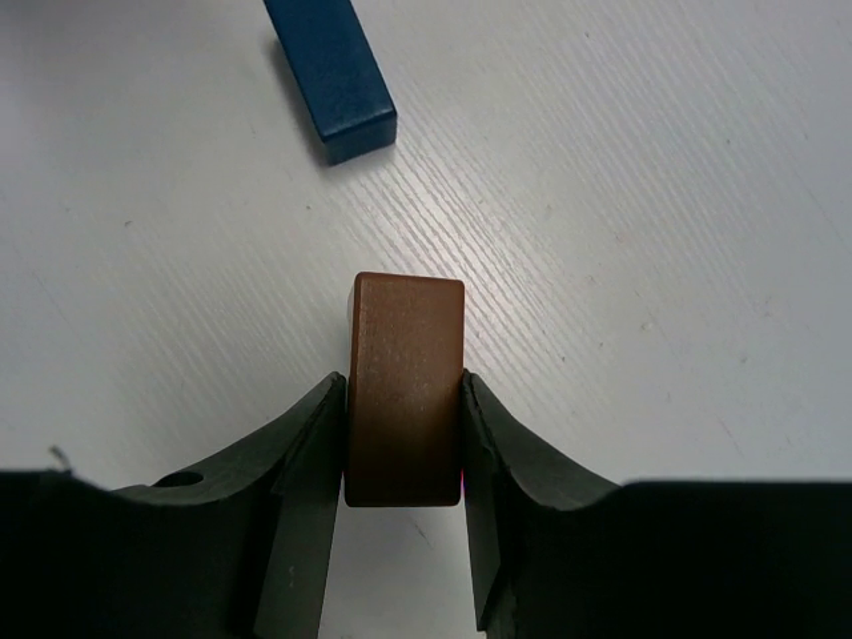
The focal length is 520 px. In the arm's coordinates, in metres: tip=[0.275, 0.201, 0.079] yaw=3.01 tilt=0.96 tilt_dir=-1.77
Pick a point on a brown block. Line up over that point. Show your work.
Brown block: at (404, 462)
Spot straight below the gripper: (404, 385)
Error right in the image ≈ 0.000 m
Error up in the image ≈ -0.019 m
Image right, in the arm's axes = (cos(yaw), sin(yaw)) = (cos(3.01), sin(3.01)) = (-0.991, 0.131)
Image up, in the arm's axes = (-sin(yaw), cos(yaw)) = (-0.131, -0.991)
Move = error right × image right + error up × image up = 0.000 × (-0.991, 0.131) + (-0.019) × (-0.131, -0.991) = (0.002, 0.019) m
New position = tip + move = (0.275, 0.201) + (0.002, 0.019) = (0.277, 0.220) m
Length of the move = √(0.002² + 0.019²) = 0.019 m
Lined up before the move (within 0.02 m)? 0.019 < 0.02, so yes
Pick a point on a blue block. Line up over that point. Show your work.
Blue block: at (321, 33)
Spot straight below the gripper: (404, 385)
Error right in the image ≈ -0.030 m
Error up in the image ≈ 0.124 m
Image right, in the arm's axes = (cos(yaw), sin(yaw)) = (cos(3.01), sin(3.01)) = (-0.991, 0.131)
Image up, in the arm's axes = (-sin(yaw), cos(yaw)) = (-0.131, -0.991)
Move = error right × image right + error up × image up = -0.030 × (-0.991, 0.131) + 0.124 × (-0.131, -0.991) = (0.013, -0.127) m
New position = tip + move = (0.275, 0.201) + (0.013, -0.127) = (0.288, 0.074) m
Length of the move = √(0.013² + (-0.127)²) = 0.128 m
Lined up before the move (within 0.02 m)? 0.128 ≥ 0.02, so no
